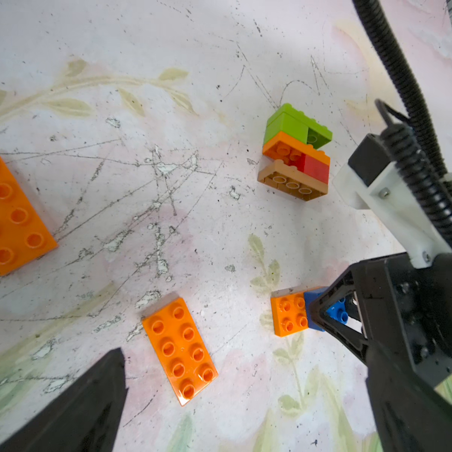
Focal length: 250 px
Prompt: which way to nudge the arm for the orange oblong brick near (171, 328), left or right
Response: left

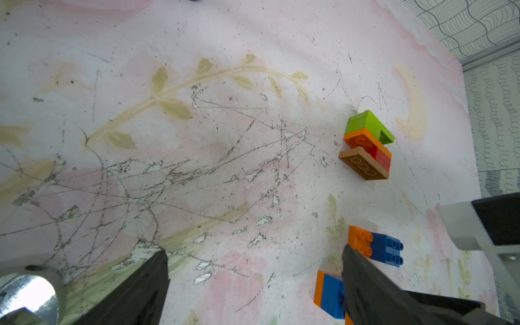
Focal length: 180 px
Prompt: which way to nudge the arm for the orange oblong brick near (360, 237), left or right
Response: right

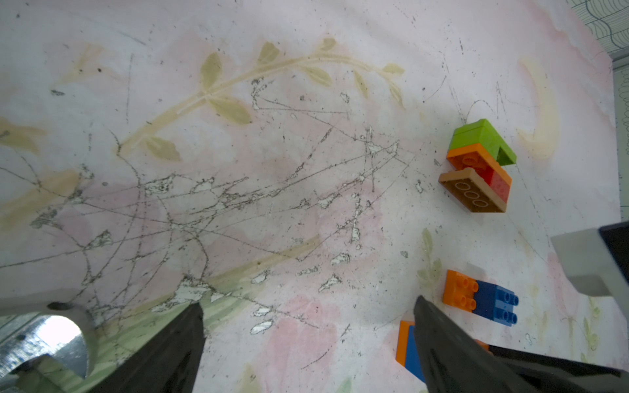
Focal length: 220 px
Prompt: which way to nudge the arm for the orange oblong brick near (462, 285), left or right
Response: right

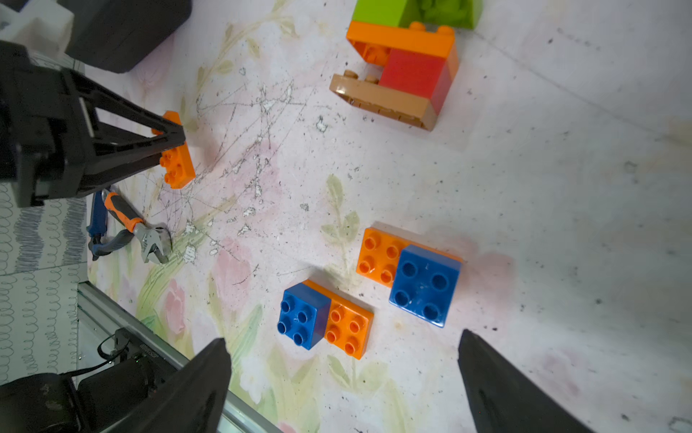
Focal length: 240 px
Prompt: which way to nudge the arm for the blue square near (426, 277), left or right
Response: right

